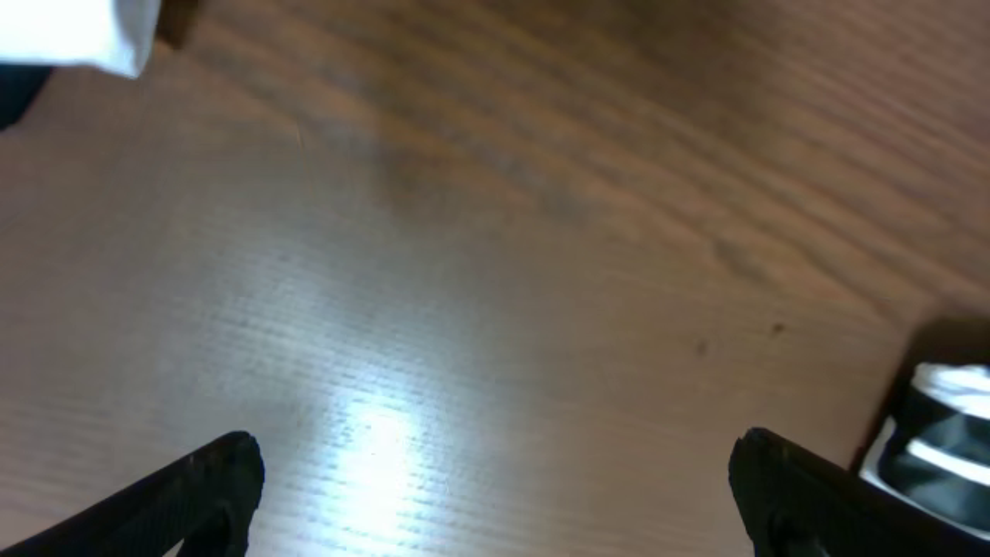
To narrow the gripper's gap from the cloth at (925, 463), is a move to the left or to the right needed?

right

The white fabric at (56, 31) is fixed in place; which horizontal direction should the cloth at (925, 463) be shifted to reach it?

left

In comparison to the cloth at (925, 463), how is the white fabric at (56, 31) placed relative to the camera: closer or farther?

closer

